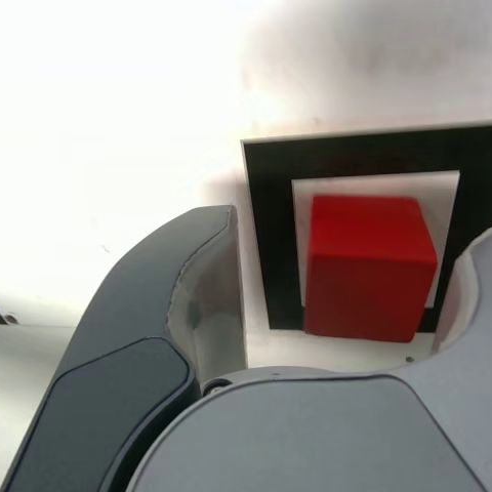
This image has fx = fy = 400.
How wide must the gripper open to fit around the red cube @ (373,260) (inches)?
1.6 in
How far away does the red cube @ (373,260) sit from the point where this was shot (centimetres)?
12.9 cm
